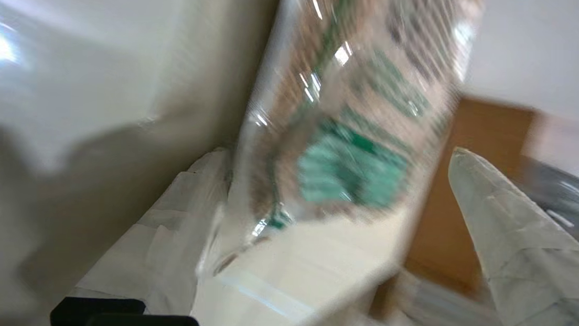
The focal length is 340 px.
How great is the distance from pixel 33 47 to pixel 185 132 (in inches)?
4.82

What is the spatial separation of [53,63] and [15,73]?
0.064 ft

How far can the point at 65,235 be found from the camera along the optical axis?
0.25m

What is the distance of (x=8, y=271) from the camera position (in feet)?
0.76

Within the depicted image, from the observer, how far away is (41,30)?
20.3cm

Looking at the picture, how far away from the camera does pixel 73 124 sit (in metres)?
0.23

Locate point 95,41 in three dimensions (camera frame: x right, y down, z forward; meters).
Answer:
(-0.123, -0.077, 0.226)

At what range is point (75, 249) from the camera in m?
0.26

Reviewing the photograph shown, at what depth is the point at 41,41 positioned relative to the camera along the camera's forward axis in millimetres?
205

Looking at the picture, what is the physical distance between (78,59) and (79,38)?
0.01 m

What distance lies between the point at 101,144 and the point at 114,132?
0.040 ft

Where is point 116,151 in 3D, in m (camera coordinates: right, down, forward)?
(-0.129, -0.008, 0.261)

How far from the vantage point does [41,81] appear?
0.21 m

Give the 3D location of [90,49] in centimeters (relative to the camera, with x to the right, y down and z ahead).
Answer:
(-12.6, -7.2, 22.5)

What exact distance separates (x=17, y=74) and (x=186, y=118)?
11.9 cm

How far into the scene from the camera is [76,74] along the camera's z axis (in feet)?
0.73

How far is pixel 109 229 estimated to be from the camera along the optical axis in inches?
10.96

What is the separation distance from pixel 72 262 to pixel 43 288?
0.94 inches
